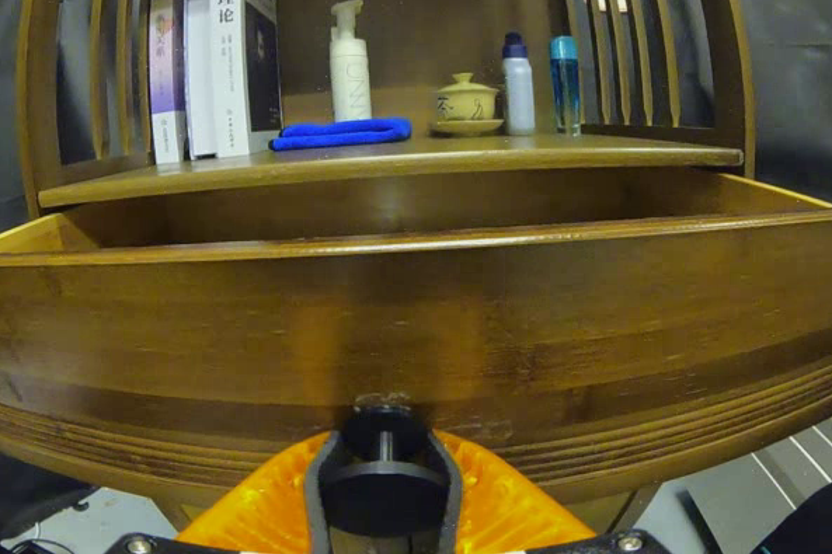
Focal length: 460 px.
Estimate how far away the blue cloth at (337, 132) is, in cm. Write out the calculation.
Physical size ≈ 14.1 cm
Endpoints: (276, 138), (410, 127)
Size in the image = √((410 - 276)² + (138 - 127)²) = 134 px
Depth = focal length × physical size / size in the image = 460 × 14.1 / 134 = 48.4 cm
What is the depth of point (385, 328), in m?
0.127
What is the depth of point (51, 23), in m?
0.255
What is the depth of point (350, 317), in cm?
12.6
